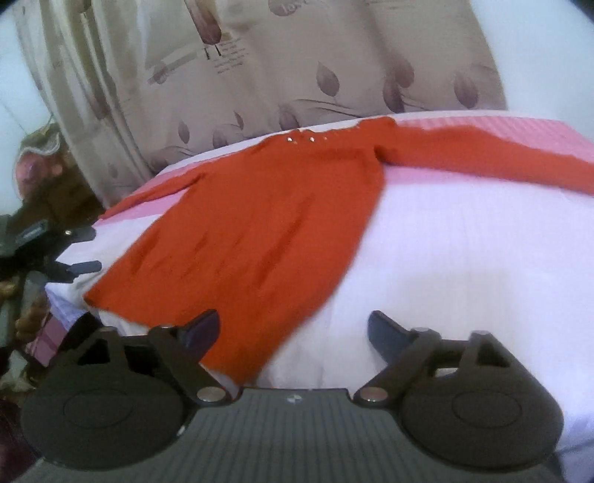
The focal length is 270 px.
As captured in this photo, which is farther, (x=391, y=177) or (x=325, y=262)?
(x=391, y=177)

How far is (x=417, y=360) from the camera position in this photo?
7.1cm

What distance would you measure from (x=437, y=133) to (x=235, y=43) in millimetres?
557

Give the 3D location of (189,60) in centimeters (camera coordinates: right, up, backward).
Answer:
(-29.8, 55.3, -64.6)

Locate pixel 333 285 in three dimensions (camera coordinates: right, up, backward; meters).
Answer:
(0.030, -0.026, -0.198)

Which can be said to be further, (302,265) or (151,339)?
(302,265)

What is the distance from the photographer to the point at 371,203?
0.27 m

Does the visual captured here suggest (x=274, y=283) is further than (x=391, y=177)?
No

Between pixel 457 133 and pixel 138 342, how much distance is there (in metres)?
0.46

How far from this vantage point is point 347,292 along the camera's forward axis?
0.623ft

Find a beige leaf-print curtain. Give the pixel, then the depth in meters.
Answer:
(297,67), 0.582 meters

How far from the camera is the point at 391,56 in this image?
46.9 centimetres

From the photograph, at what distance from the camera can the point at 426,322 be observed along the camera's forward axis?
0.487 feet

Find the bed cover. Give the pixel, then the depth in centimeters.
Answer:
(464,268), 16.9 centimeters

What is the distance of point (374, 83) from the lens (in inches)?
21.34

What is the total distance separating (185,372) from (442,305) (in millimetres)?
150

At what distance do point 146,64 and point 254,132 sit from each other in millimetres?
469

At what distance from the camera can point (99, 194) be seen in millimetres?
1091

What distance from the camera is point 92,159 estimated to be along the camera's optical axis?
1.02 meters
